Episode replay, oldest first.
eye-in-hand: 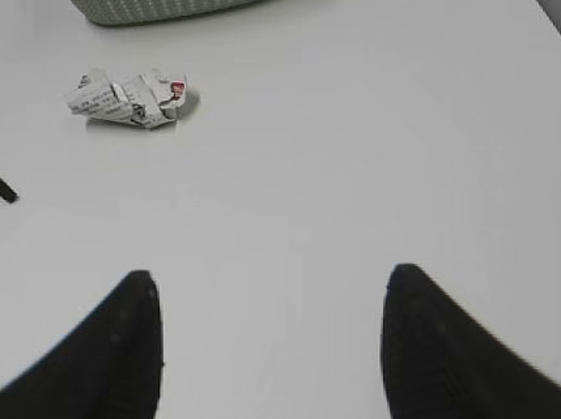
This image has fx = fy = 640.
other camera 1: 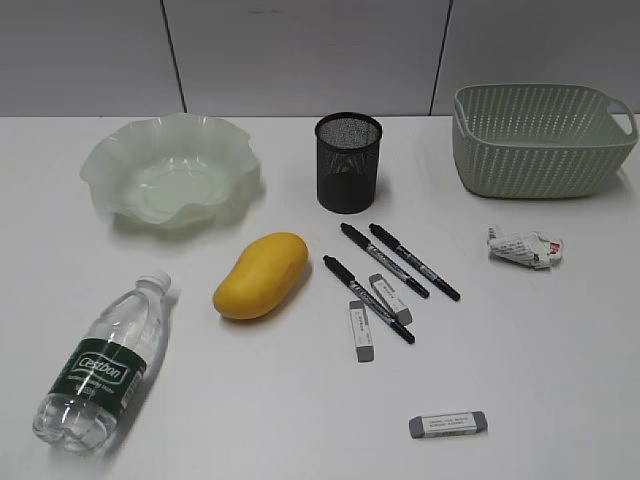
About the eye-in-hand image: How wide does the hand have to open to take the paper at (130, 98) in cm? 3.2 centimetres
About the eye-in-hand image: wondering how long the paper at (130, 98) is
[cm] 7.7 centimetres
